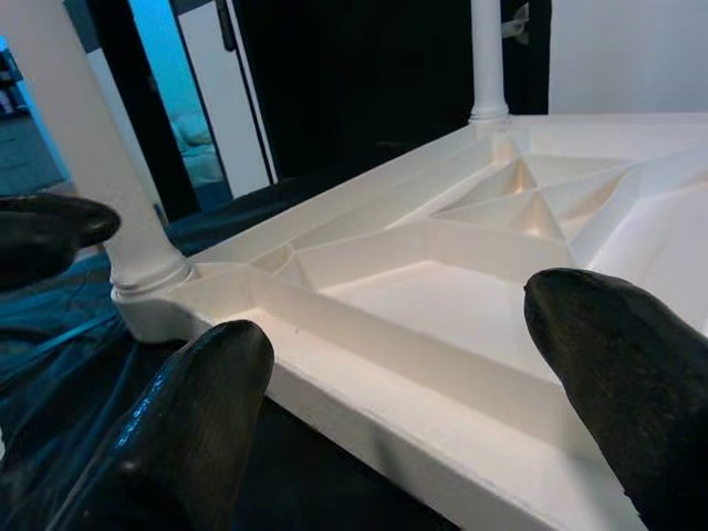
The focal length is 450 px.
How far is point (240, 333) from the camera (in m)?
0.090
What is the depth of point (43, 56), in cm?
22.2
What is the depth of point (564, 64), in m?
0.640
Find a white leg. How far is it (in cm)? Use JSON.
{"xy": [490, 104], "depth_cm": 54.3}
